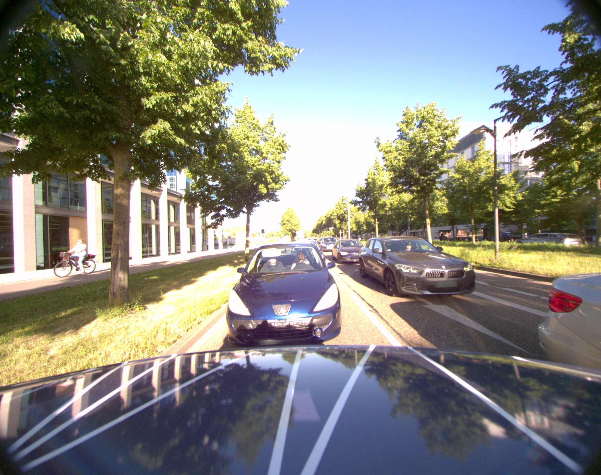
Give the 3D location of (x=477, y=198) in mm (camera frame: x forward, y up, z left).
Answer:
(23123, 4474, -19286)

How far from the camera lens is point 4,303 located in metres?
6.10

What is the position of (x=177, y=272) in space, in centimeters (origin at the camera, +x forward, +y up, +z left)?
(1059, -163, 626)

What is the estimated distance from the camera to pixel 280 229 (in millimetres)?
53042

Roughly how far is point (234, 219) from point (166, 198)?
1144 centimetres

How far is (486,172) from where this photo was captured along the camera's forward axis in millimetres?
23385

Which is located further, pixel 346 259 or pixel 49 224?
pixel 49 224

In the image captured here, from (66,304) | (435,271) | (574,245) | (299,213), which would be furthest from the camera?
(299,213)

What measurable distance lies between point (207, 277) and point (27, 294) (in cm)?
551

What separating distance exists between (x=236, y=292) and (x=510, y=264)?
438 inches

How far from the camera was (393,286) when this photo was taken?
5103mm

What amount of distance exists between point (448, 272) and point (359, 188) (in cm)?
2044

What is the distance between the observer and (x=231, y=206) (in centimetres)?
1231

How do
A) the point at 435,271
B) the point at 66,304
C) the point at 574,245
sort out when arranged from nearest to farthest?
the point at 435,271 → the point at 66,304 → the point at 574,245

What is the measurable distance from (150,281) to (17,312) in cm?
337

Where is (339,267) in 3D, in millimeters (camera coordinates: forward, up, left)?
(11603, -1539, -2101)

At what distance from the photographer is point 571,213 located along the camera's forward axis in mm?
23399

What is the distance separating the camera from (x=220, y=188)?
452 inches

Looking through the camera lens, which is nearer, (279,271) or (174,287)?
(279,271)

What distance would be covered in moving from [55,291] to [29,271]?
659 cm

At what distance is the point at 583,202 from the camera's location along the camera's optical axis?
2125cm

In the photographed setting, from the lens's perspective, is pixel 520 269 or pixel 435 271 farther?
pixel 520 269

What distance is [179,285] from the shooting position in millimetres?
7787
